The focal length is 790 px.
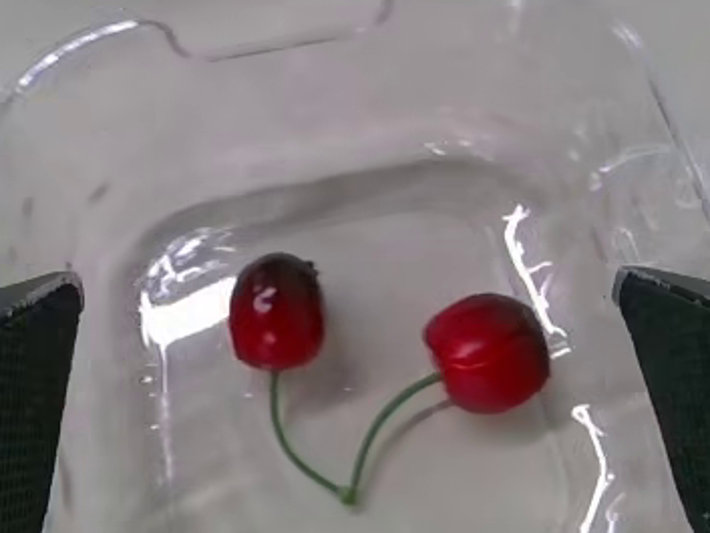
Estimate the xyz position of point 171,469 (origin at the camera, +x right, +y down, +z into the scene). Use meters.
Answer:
(-0.051, 0.056, 0.215)

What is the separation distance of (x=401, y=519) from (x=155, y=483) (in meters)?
0.067

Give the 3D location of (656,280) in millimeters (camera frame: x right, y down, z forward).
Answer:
(36, 2, 97)

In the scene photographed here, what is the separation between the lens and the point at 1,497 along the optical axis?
0.072 m

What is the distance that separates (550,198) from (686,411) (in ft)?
0.508

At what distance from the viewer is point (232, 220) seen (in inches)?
9.43

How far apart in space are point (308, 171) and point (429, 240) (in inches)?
1.67

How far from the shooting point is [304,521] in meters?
0.209

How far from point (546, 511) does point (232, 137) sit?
0.472 feet

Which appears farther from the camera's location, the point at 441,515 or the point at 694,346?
the point at 441,515

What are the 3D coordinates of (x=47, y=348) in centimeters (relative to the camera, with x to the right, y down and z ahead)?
(-3.5, 0.9, 8.7)

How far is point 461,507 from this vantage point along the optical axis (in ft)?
0.686

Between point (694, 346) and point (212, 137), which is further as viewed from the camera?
point (212, 137)

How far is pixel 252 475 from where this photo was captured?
214 mm

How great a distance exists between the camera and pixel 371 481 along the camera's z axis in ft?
0.695

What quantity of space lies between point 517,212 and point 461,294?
0.031 metres

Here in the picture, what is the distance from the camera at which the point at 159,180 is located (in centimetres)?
24.7

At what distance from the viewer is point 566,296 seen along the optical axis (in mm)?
227

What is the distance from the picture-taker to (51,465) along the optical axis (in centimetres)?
8.8

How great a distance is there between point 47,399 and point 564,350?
0.163 m

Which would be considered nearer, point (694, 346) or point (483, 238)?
point (694, 346)
